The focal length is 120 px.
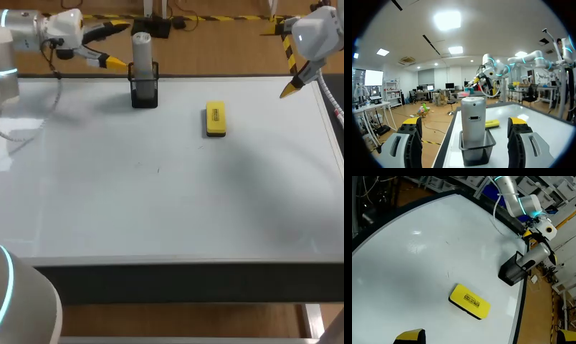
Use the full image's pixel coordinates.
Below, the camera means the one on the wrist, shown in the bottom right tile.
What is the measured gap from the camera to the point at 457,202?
62.5 centimetres

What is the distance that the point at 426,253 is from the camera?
0.35 metres

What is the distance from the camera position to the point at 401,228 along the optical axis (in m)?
0.37

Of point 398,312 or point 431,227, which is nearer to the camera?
point 398,312

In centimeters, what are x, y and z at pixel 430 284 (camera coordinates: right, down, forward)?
(-9.2, 6.1, 29.9)

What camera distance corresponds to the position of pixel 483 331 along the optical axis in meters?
0.27

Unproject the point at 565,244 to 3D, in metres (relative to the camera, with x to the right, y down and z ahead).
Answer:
(2.151, -0.474, 1.822)

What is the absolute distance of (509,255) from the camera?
0.52 m

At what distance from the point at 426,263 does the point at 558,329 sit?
2456 mm

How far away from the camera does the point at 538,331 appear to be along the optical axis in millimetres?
1209

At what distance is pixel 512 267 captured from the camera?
35.9 centimetres

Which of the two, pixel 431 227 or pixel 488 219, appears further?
pixel 488 219

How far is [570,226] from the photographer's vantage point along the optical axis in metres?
1.58

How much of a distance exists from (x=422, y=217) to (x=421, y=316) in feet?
1.21

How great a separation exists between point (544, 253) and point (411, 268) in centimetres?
39.8

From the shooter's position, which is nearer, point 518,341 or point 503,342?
point 503,342

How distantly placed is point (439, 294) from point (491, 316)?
16.3 cm
